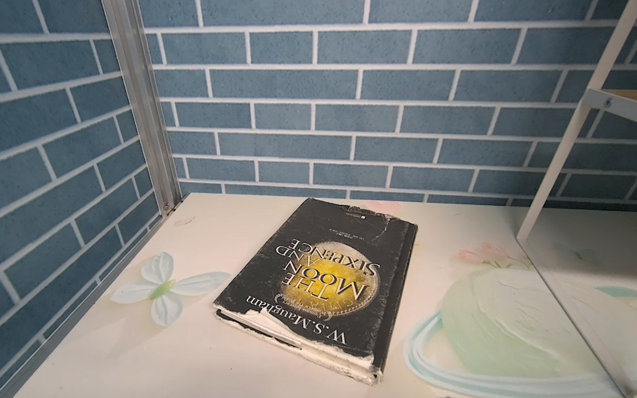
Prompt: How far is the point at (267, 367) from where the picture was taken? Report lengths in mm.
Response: About 223 mm.

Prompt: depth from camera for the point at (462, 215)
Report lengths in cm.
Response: About 45.8 cm.

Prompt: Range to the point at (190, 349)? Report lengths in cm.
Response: About 23.1 cm.

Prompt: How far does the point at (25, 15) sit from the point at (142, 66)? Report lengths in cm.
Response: About 13.2 cm.

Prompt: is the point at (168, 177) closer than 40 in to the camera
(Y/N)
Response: Y.

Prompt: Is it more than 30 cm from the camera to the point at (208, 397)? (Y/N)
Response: N.

